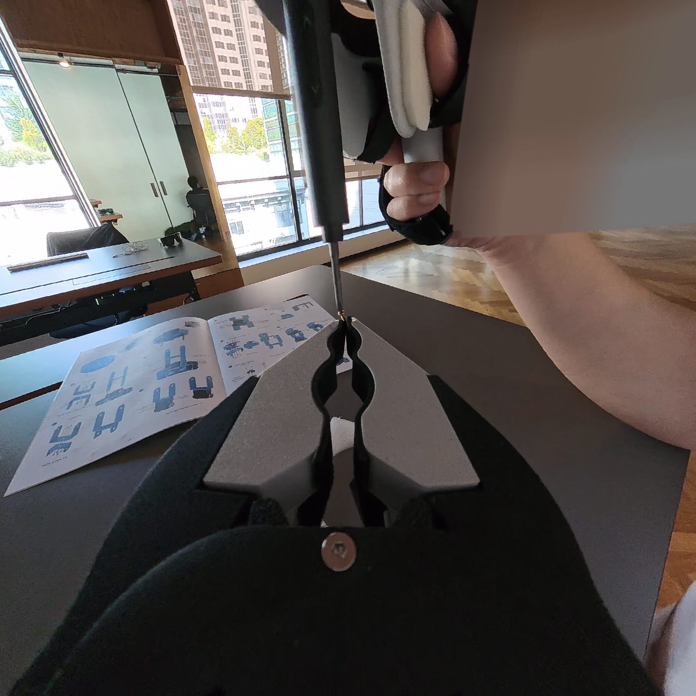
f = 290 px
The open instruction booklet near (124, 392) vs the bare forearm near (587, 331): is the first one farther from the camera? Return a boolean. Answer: true
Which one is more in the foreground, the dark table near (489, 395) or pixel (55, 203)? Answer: the dark table near (489, 395)
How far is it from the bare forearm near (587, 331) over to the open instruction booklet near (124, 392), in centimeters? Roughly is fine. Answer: 50 centimeters
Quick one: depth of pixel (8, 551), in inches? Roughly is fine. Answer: 9 inches
